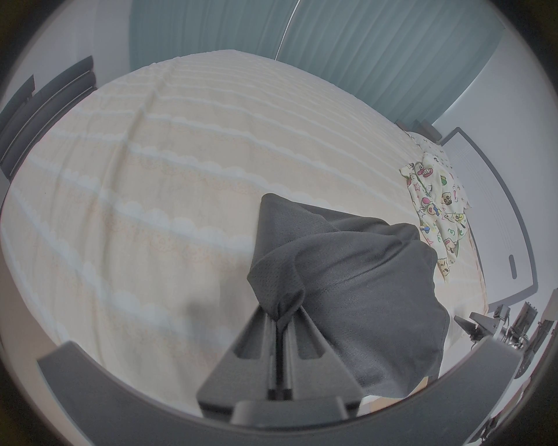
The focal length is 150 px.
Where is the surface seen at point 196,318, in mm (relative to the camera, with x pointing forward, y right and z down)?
(91, -60, 71)

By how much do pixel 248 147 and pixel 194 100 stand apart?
166mm

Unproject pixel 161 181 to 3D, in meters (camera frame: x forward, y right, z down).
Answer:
(0.128, -0.119, -0.042)

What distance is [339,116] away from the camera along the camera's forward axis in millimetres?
380

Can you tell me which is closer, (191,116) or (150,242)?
(150,242)

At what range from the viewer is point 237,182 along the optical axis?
0.155 metres

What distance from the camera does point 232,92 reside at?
25.3 cm

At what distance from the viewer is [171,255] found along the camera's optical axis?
0.105 metres

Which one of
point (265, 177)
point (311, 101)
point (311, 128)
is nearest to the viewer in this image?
point (265, 177)

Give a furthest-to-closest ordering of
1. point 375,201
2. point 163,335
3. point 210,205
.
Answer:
point 375,201, point 210,205, point 163,335

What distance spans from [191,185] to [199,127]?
110 mm

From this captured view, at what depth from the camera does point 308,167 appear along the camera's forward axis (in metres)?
0.205

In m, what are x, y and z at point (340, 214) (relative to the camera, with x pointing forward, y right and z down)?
(0.182, 0.079, -0.010)

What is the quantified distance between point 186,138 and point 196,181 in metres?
0.078

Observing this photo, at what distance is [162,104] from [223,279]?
0.303 m

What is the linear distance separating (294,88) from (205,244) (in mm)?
555

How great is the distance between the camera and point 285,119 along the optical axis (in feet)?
0.833

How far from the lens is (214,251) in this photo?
11.8 centimetres

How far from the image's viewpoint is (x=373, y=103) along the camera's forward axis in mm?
1052

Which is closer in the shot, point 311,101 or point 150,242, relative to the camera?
point 150,242

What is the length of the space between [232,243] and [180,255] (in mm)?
44

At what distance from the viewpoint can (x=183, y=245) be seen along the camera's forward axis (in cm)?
11.1

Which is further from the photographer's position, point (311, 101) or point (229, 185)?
point (311, 101)
